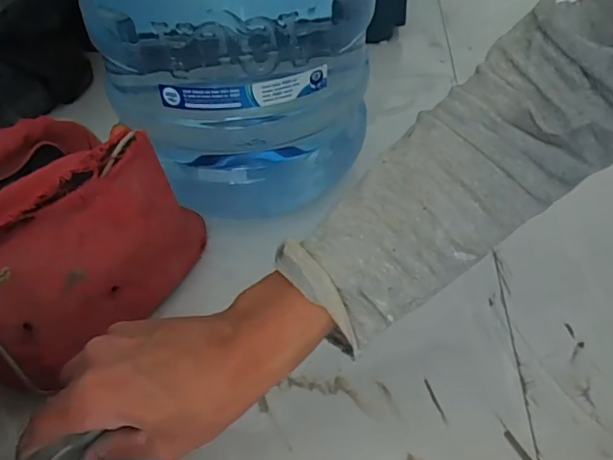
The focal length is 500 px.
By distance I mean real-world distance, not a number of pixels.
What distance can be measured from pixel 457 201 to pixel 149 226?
0.231 m

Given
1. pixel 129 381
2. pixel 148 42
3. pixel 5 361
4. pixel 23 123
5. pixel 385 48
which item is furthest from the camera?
pixel 385 48

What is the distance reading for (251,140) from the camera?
1.391 feet

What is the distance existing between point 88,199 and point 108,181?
0.021 metres

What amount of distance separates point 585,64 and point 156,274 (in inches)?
12.92

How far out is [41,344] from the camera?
13.06 inches

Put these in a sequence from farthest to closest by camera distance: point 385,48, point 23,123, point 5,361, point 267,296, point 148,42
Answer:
point 385,48 > point 23,123 > point 148,42 > point 5,361 > point 267,296

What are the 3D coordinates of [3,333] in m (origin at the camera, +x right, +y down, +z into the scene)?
(-0.200, 0.069, 0.318)

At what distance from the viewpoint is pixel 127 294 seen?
1.265ft

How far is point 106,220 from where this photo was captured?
14.45 inches

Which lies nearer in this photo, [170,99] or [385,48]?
[170,99]

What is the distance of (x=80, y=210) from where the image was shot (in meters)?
0.357

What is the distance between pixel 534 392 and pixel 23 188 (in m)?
0.394

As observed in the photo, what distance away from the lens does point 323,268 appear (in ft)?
0.908

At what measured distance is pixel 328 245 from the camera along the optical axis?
0.933ft

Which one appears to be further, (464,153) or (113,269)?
(113,269)

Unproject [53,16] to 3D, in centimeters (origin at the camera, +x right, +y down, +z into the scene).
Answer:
(-32.5, -27.4, 62.2)

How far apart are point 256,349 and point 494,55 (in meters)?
0.218

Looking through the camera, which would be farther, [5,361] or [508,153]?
[5,361]

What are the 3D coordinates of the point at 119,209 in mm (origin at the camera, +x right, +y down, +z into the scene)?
(-142, -16, 372)

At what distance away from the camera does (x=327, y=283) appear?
27.0 centimetres

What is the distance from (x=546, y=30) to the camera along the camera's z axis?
0.274 metres

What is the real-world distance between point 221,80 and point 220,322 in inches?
7.70
